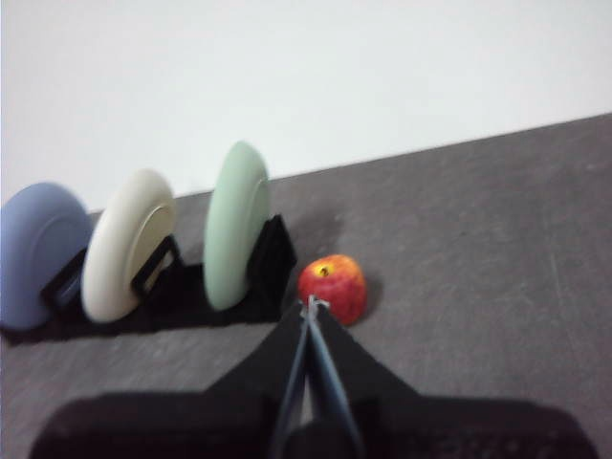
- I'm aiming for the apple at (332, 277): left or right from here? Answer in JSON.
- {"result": "right"}
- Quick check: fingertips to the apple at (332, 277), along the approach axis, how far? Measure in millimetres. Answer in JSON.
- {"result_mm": 271}
